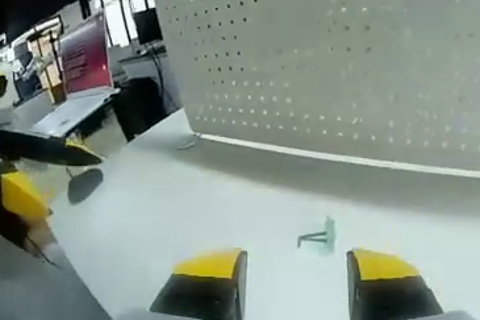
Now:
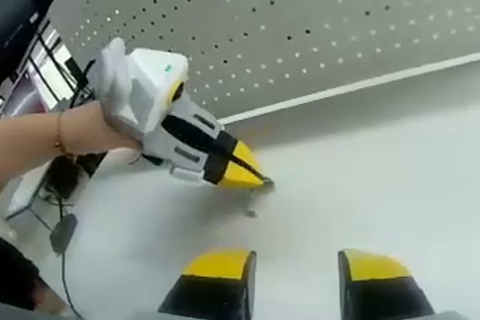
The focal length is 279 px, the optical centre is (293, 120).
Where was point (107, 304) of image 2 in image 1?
[112, 279]
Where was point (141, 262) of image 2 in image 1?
[166, 255]
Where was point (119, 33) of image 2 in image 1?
[220, 26]
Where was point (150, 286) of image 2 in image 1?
hidden
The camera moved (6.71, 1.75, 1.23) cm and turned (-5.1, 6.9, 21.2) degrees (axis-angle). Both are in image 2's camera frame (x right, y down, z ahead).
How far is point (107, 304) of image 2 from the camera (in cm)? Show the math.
In image 1: (112, 279)
Lens distortion: too large to triangulate
Estimated depth ≈ 24.2 cm
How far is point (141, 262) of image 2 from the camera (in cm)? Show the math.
In image 1: (166, 255)
Lens distortion: too large to triangulate
Estimated depth ≈ 28.5 cm
